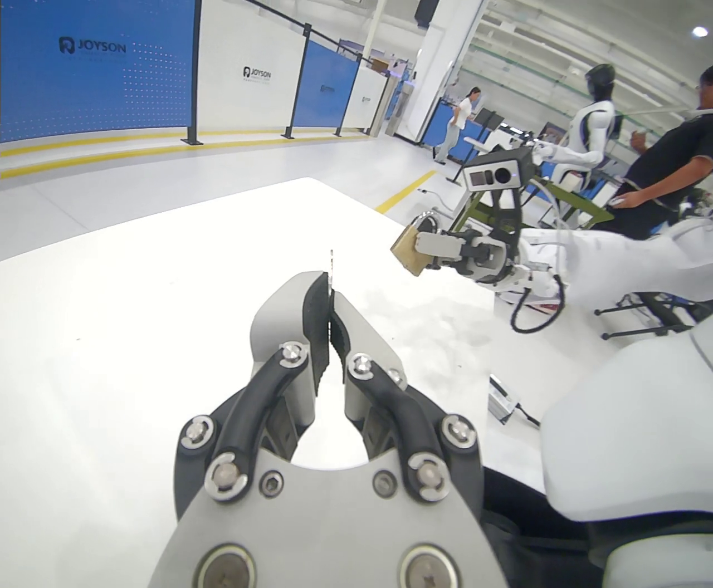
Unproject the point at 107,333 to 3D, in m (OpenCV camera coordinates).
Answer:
(-0.243, 0.039, 0.269)

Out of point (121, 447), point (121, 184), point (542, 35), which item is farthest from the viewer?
point (542, 35)

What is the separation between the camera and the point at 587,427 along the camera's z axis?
26.6 centimetres

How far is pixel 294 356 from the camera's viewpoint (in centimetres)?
8.9

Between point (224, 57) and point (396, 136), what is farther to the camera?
point (396, 136)

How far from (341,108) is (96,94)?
11.765 ft

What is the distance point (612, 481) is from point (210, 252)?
54.1cm

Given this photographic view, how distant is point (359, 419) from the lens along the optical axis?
90 mm

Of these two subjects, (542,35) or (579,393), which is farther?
(542,35)

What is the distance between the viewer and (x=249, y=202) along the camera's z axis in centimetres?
56.0

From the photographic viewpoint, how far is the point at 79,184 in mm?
1392

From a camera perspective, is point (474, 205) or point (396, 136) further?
point (396, 136)

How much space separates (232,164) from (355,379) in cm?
263.6

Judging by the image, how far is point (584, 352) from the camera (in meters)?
2.002

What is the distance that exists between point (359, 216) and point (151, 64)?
222.5cm

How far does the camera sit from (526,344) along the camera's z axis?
5.855 feet

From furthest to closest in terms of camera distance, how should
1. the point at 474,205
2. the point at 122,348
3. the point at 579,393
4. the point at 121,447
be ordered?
1. the point at 474,205
2. the point at 579,393
3. the point at 122,348
4. the point at 121,447

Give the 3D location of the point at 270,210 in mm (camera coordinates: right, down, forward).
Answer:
(-146, -184, 566)

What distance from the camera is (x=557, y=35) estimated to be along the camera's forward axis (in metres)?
4.067

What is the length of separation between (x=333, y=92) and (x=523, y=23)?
3809 mm

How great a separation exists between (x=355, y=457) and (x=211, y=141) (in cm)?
300.1

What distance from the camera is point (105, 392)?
230mm

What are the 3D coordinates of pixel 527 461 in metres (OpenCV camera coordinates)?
(0.461, 0.403, 0.618)
